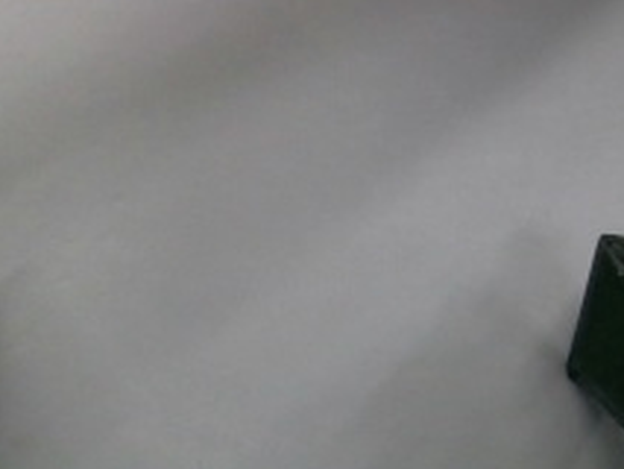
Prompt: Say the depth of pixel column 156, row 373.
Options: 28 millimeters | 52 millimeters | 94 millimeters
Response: 94 millimeters

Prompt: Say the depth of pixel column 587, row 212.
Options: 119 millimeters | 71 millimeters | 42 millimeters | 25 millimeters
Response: 119 millimeters

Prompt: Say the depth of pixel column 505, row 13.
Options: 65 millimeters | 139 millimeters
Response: 139 millimeters

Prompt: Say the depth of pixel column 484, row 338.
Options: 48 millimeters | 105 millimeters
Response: 105 millimeters

